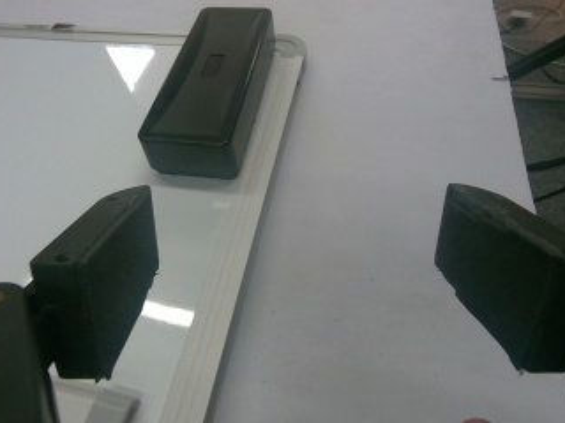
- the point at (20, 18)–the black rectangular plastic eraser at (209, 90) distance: 27 cm.
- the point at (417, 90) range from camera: 26 cm.
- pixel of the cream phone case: Not in the image.
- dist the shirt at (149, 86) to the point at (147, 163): No shirt visible.
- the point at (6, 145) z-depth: 24 cm.
